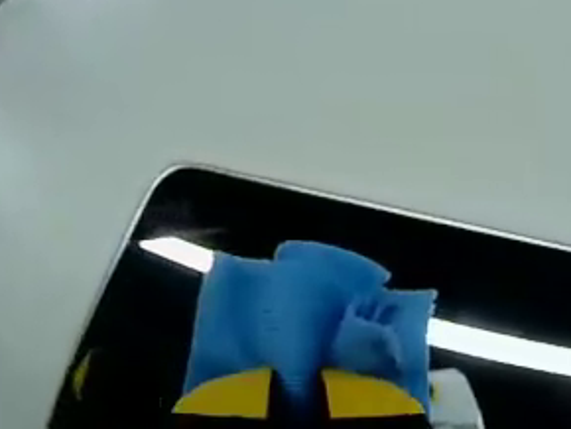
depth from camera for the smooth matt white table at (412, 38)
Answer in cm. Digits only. 18.8
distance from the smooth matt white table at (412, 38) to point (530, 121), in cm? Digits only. 7.4
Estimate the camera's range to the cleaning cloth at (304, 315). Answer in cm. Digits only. 11.3
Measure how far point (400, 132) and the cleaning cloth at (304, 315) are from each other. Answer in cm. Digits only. 9.3
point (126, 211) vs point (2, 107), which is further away point (2, 107)
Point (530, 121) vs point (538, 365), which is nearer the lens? point (538, 365)
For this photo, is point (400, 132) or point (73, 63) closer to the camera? point (400, 132)
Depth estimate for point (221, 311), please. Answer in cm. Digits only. 13.0
